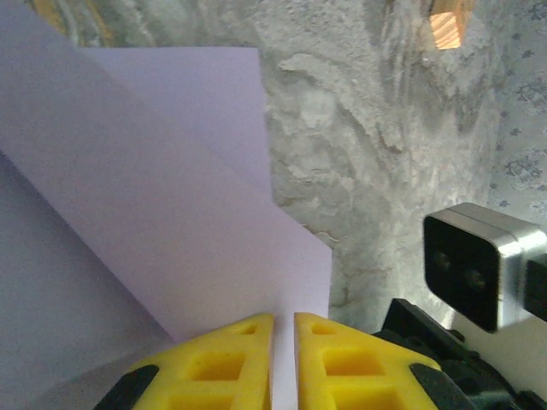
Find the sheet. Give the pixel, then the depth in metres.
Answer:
(171, 213), 0.073 metres

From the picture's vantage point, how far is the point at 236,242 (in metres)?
0.085

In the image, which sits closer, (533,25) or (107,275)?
(107,275)

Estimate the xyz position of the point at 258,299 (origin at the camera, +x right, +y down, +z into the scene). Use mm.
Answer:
(-5, 25, 91)

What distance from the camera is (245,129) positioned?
96 millimetres

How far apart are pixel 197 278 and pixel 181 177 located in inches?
0.95

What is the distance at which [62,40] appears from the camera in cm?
6.1

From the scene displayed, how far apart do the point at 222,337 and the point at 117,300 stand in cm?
2.6

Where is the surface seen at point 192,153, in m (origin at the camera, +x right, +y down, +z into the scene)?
(-0.019, -0.012, 0.076)

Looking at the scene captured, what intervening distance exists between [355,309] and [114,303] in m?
0.144

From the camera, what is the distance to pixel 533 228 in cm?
12.3

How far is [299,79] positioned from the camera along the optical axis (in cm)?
12.1

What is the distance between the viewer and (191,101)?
0.082 m

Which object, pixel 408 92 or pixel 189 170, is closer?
pixel 189 170

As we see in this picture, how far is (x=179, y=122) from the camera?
0.261 ft

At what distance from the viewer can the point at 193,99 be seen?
8.3 cm

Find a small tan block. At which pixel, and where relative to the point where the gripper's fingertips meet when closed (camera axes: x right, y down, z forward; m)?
(449, 26), offset (0.106, -0.147, 0.114)

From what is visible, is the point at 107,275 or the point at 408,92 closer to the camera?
the point at 107,275

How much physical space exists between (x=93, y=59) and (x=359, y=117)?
11.9 centimetres
